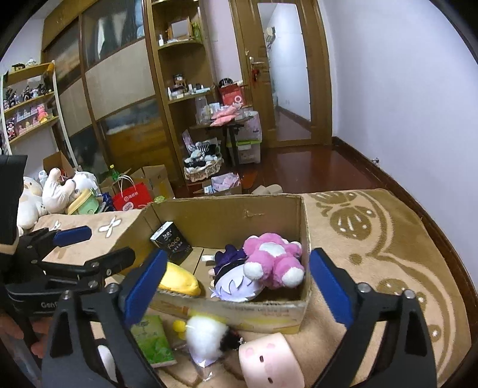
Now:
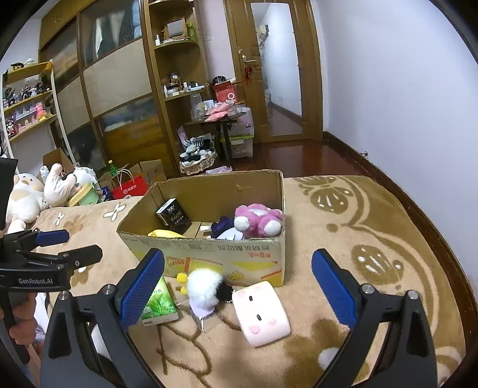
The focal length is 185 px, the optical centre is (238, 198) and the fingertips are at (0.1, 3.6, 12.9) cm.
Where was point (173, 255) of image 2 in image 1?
[170, 302]
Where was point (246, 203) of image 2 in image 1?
[257, 232]
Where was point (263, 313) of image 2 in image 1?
[276, 375]
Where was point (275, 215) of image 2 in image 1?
[294, 253]
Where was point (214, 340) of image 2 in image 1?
out of view
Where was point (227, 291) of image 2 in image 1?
[233, 341]
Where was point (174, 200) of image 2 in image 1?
[171, 224]
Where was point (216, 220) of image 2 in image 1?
[220, 247]
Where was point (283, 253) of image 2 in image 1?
[304, 309]
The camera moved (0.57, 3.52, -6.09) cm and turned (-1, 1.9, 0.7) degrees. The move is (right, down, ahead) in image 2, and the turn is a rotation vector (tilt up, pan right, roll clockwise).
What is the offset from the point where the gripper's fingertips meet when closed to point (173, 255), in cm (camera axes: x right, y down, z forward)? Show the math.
Same point in image 1: (170, 302)
Lens distortion: too large to triangulate
Estimated depth: about 23.1 cm
Right of the camera: about -8.8 cm
Down from the camera: about 7.7 cm
From the fingertips = (right, down, depth) - fingertips = (-8.8, 7.7, 23.1) - (0.1, 3.6, 12.9) = (-8.9, 4.1, 10.2) cm
Between the fingers? no
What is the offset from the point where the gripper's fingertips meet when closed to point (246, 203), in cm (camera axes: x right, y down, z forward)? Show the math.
Same point in image 1: (257, 232)
Lens distortion: small
Without the rotation = (257, 232) rotated by (1, -1.9, -0.7) degrees = (251, 228)
Disparity in y = 228 - 203 = 25 px
Pixels from centre = 228 - 198 = 30 px
Depth = (focal length * move down - pixels from centre * move ahead) / disparity = (185 * 3.52 - 30 * (-6.09)) / 25 = (651.2 - (-182.7)) / 25 = 833.9 / 25 = 33.4 cm
Right of the camera = (x - centre x) * depth / focal length = (246 - 238) * 33.4 / 185 = 1.4 cm
Down from the camera = (y - centre y) * depth / focal length = (203 - 198) * 33.4 / 185 = 0.9 cm
From the fingertips = (right, down, depth) - fingertips = (1.4, 0.9, 33.4) - (0.1, 3.6, 12.9) = (1.3, -2.7, 20.5) cm
Between the fingers? no
